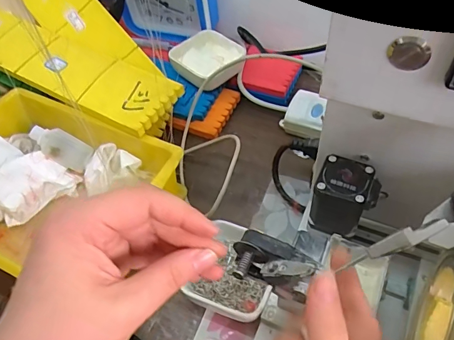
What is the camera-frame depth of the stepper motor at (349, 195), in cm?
34.7
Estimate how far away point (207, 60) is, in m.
0.528
